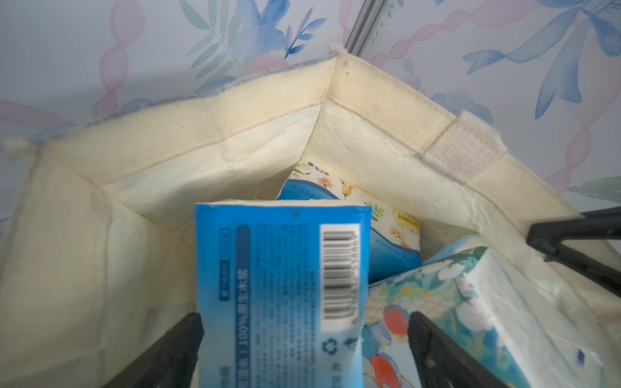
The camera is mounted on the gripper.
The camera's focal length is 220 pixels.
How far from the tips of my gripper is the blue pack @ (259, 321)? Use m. The fingertips are 0.02 m from the blue pack @ (259, 321).
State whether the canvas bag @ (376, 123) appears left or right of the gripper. That's right.
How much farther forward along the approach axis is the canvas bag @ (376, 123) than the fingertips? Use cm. I'd say 9 cm.
